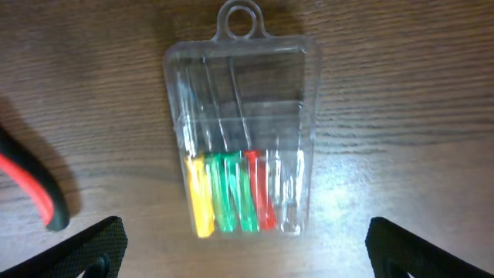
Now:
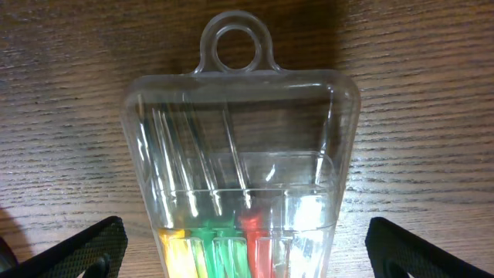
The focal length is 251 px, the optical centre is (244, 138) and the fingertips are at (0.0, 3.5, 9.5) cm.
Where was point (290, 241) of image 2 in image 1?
[281, 159]
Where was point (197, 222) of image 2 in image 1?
[213, 154]
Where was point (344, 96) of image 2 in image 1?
[314, 58]
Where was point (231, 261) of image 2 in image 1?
[237, 180]
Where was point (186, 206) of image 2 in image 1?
[204, 138]
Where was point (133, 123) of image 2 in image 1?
[172, 75]
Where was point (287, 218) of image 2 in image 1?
[278, 142]
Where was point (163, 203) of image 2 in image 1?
[189, 134]
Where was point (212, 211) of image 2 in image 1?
[223, 146]
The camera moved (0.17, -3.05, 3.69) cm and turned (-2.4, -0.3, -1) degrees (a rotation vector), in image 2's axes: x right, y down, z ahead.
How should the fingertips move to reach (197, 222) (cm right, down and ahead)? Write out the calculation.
In image 1: (213, 154)
Lens distortion: small
With the camera's turn undone = (213, 154) rotated by (2.4, 0.3, 1) degrees = (214, 143)
Shift in y = 143 - 222 = -79 px
Pixels from centre = 143 - 138 = 5 px
Depth = (focal length × move down - pixels from centre × move ahead) / shift = (251 × (-3.05) - 5 × 3.69) / (-79) = (-765.55 - 18.45) / (-79) = -784 / (-79) = 9.9 cm
Right of the camera = (x - centre x) × depth / focal length = (197 - 244) × 9.9 / 251 = -1.9 cm
Down from the camera = (y - centre y) × depth / focal length = (222 - 138) × 9.9 / 251 = 3.3 cm
From the fingertips = (right, down, depth) - fingertips = (-1.9, 3.3, 9.9) - (0.0, 3.5, 9.5) = (-1.9, -0.2, 0.4) cm
Would the fingertips close on that exact spot? yes
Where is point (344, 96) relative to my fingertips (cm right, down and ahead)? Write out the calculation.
In image 1: (314, 58)
Lens distortion: small
With the camera's turn undone = (314, 58) rotated by (2.4, 0.3, 1) degrees = (318, 47)
Shift in y = 47 - 96 = -49 px
Pixels from centre = 47 - 138 = -91 px
Depth = (focal length × move down - pixels from centre × move ahead) / shift = (251 × (-3.05) - (-91) × 3.69) / (-49) = (-765.55 - (-335.79)) / (-49) = -429.76 / (-49) = 8.8 cm
Right of the camera = (x - centre x) × depth / focal length = (344 - 244) × 8.8 / 251 = 3.5 cm
Down from the camera = (y - centre y) × depth / focal length = (96 - 138) × 8.8 / 251 = -1.5 cm
From the fingertips = (right, down, depth) - fingertips = (3.5, -1.5, 8.8) - (0.0, 3.5, 9.5) = (3.5, -5.0, -0.7) cm
Would the fingertips close on that exact spot? no
